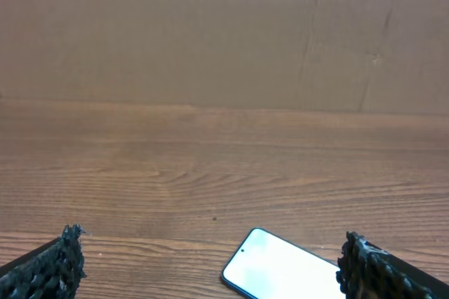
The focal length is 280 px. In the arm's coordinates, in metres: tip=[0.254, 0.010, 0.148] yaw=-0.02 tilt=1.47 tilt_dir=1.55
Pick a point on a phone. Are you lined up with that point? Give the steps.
Phone: at (282, 272)
Where the gripper would land if lowered straight down: below the image
Offset right in the image ~ 0.071 m
Offset up in the image ~ 0.096 m
Image right, in the arm's axes = (cos(yaw), sin(yaw)) = (cos(-0.02), sin(-0.02)) = (1.000, -0.020)
Image up, in the arm's axes = (-sin(yaw), cos(yaw)) = (0.020, 1.000)
Move = offset right * image right + offset up * image up = 0.071 * (1.000, -0.020) + 0.096 * (0.020, 1.000) = (0.073, 0.095) m
New position = tip + move = (0.254, 0.010) + (0.073, 0.095) = (0.327, 0.105) m
Distance to move = sqrt(0.073**2 + 0.095**2) = 0.120 m
Lined up (within 0.02 m)? 0.120 >= 0.02, so no
